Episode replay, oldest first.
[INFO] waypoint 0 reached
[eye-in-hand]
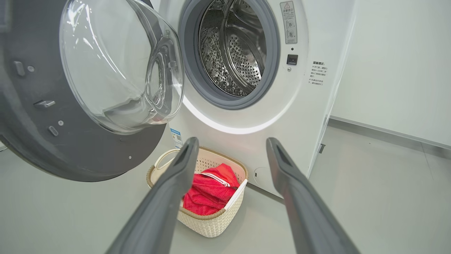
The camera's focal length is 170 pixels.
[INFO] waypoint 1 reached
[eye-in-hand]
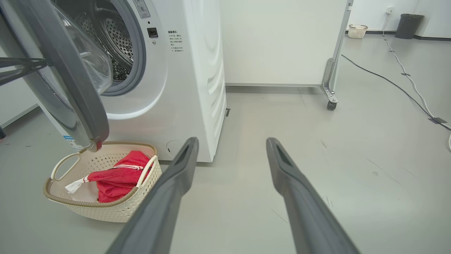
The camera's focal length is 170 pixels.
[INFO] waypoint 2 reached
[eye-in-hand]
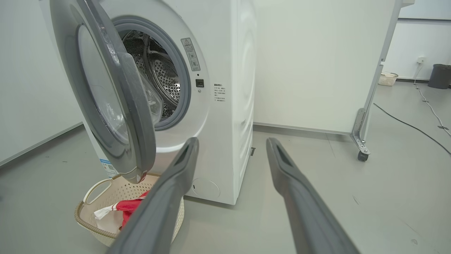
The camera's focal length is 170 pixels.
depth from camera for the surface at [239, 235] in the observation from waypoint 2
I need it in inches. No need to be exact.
21

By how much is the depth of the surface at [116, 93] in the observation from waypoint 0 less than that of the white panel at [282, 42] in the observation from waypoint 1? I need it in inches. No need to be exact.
23

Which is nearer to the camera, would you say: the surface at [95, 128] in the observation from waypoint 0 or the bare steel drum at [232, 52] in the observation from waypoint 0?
surface at [95, 128] in the observation from waypoint 0

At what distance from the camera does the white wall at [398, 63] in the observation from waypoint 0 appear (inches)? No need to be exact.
26

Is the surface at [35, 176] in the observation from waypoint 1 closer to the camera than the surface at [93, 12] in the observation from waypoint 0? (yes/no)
No.

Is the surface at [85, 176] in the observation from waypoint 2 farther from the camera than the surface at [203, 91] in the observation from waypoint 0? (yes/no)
Yes.

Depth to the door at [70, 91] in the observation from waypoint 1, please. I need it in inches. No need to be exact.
9

